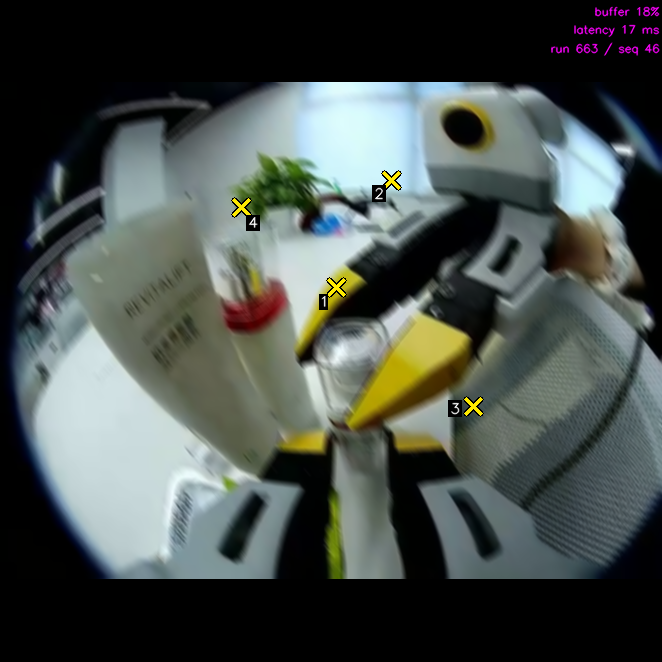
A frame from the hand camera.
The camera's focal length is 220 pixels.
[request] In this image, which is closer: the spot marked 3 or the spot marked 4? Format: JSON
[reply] {"value": "spot marked 3"}
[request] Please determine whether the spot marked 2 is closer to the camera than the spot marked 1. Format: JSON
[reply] {"value": false}
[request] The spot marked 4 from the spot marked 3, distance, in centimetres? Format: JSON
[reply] {"value_cm": 96.9}
